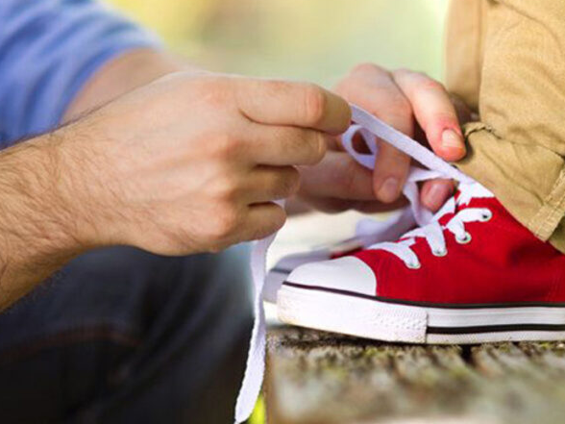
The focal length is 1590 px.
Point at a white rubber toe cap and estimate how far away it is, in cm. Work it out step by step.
Position in the image: (336, 275)
Opposite edges: (288, 274), (376, 278)
Apparent span = √((376 − 288)² + (278 − 274)²) = 88 px
Physical span ≈ 4.3 cm
Distance = focal length × physical span / apparent span = 1590 × 4.3 / 88 = 77.7 cm
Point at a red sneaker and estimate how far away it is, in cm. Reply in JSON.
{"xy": [449, 283], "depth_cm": 78.1}
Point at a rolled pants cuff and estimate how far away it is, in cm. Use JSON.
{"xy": [541, 193], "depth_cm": 78.9}
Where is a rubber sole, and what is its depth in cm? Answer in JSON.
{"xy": [434, 316], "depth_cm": 77.2}
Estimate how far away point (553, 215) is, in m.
0.788
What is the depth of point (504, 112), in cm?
80.7
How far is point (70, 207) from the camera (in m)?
0.792
